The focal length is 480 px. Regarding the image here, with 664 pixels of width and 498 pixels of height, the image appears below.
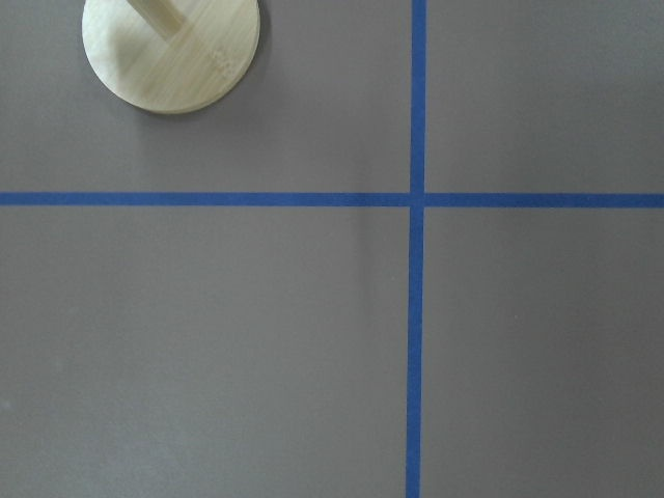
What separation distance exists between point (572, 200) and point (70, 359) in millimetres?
377

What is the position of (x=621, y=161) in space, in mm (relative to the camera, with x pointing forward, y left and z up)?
(330, -198, 62)

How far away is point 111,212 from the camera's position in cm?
35.3

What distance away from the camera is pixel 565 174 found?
1.090ft

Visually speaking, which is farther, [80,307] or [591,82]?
[80,307]

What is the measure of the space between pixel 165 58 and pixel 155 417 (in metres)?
0.26

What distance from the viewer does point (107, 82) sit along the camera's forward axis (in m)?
0.34

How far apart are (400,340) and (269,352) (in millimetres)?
94

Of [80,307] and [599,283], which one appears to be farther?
[80,307]

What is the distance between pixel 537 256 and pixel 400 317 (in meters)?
0.10

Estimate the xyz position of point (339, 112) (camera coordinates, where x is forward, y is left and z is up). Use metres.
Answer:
(0.342, -0.005, 0.099)

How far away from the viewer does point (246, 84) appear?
1.134 ft

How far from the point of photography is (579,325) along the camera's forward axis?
0.33 m

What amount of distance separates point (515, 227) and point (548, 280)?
0.141 ft

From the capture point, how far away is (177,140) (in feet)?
1.15

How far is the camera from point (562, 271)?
0.33 meters

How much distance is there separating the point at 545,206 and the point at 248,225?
208 millimetres

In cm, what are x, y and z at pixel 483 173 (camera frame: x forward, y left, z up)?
(33.6, -10.5, 5.4)

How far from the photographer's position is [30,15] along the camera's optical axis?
0.36 metres

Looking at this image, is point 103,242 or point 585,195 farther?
point 103,242

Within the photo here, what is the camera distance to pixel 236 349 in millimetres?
348
